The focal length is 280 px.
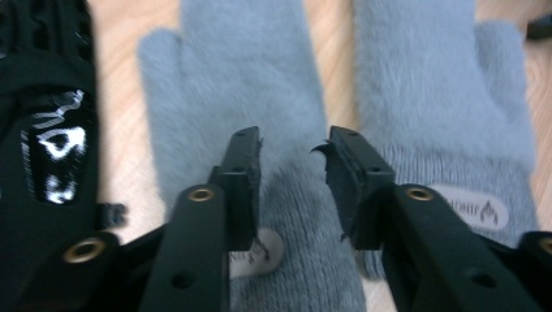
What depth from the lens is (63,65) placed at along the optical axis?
159 mm

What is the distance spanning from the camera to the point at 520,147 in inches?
5.45

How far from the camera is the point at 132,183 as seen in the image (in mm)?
149

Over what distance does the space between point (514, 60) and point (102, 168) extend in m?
0.24

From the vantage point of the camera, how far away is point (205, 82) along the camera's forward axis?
0.460ft

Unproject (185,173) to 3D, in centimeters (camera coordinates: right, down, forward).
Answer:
(-3.9, 0.7, 12.2)

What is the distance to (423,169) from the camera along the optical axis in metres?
0.13

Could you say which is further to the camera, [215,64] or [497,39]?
[497,39]

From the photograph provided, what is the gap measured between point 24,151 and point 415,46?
0.21 m

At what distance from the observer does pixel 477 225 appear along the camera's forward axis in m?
0.12

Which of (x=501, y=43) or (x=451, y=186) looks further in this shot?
(x=501, y=43)

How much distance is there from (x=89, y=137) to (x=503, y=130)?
0.21 metres

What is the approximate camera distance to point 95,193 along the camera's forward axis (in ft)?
0.46

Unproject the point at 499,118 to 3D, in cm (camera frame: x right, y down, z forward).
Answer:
(11.4, -1.9, 14.3)

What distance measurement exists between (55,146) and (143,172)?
0.04 metres

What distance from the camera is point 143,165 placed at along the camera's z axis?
0.502 feet

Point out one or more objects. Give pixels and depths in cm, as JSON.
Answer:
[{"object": "black glove", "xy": [46, 130], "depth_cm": 14.2}]

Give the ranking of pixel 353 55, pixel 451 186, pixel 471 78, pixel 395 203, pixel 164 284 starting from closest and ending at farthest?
1. pixel 164 284
2. pixel 395 203
3. pixel 451 186
4. pixel 471 78
5. pixel 353 55
